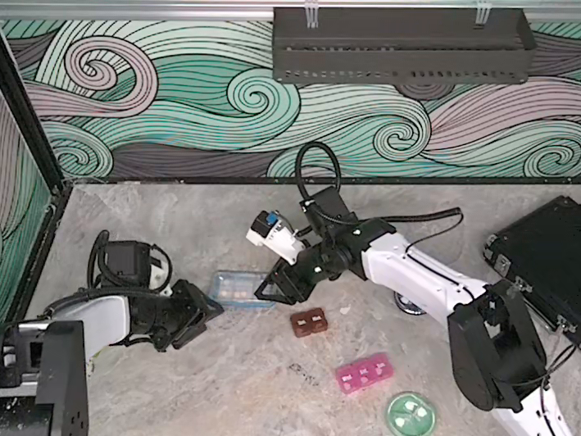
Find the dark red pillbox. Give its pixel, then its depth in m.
(308, 321), 0.993 m
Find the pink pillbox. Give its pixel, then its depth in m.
(352, 376), 0.940 m
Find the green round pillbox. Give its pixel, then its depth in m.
(410, 417), 0.898 m
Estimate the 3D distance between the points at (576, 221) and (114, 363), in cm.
86.0
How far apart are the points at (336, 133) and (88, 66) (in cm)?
48.1
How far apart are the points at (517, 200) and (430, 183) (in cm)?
17.8
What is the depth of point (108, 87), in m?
1.110
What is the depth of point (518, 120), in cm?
117.3
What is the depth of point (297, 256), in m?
0.946
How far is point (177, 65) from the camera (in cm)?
107.2
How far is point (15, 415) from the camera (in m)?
0.497
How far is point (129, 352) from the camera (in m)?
0.990
